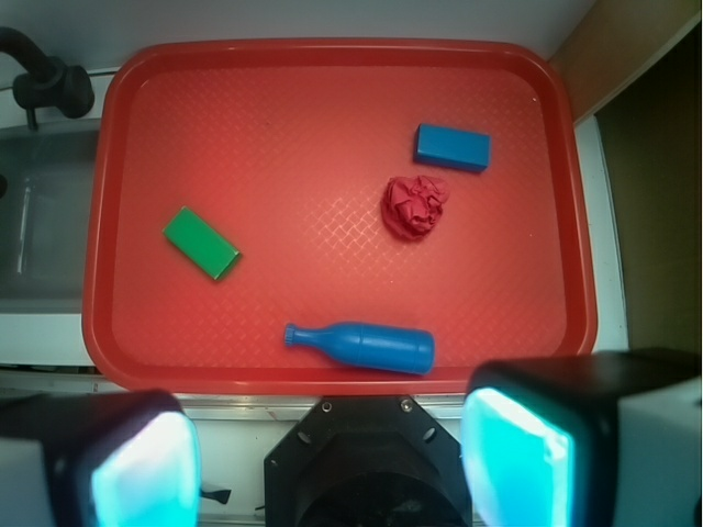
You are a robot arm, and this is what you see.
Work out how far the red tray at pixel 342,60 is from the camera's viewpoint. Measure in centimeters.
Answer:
It's about 30.9 cm away.
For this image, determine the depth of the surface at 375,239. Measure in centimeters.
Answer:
Approximately 29.3 cm.
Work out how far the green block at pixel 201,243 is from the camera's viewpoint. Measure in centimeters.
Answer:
Maybe 28.3 cm.
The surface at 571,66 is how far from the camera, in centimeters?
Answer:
It's roughly 29.5 cm from the lens.
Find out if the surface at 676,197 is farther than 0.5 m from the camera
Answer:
no
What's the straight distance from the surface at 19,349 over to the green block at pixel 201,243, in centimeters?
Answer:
Roughly 19.0 cm in a straight line.
